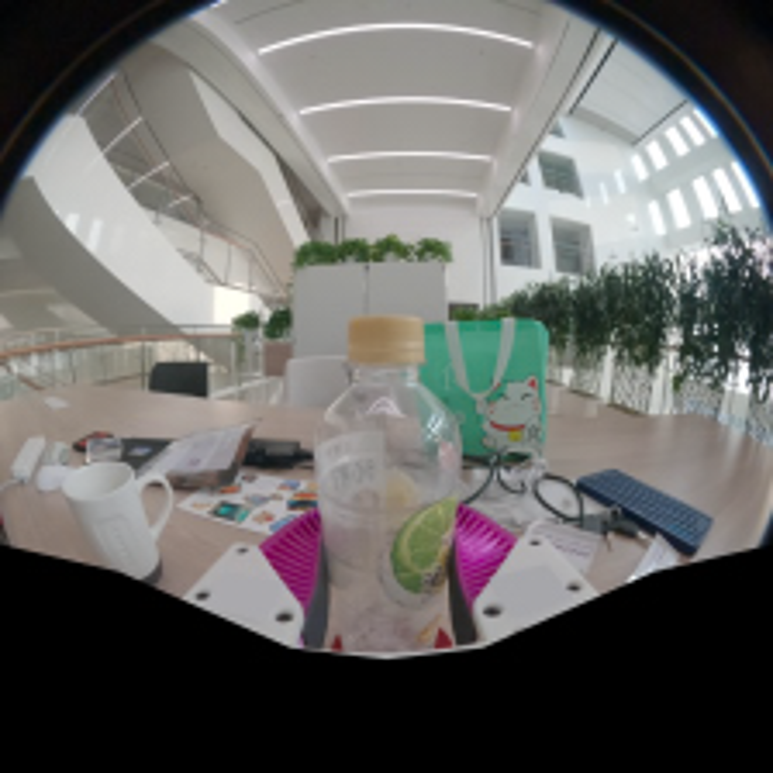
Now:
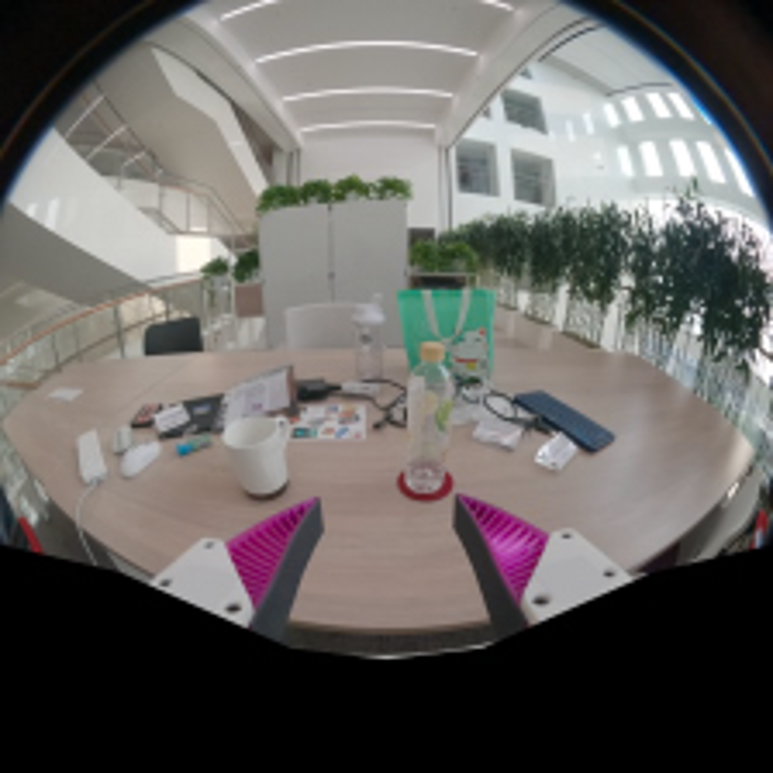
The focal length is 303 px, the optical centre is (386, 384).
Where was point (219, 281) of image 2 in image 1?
[249, 335]
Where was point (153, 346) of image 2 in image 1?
[158, 384]
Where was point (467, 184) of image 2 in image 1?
[510, 258]
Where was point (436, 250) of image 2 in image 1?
[476, 317]
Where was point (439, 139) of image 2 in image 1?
[481, 209]
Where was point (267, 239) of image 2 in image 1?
[301, 297]
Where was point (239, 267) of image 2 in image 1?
[271, 324]
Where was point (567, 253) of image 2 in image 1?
[612, 316]
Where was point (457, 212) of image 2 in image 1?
[500, 286]
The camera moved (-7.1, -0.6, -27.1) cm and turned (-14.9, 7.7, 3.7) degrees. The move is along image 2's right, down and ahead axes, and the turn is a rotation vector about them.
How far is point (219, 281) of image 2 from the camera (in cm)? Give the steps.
Same point in image 1: (249, 335)
Lens distortion: too large to triangulate
Depth ~ 301.4 cm
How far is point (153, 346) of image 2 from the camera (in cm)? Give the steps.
Same point in image 1: (158, 384)
Lens distortion: too large to triangulate
Depth ~ 141.4 cm
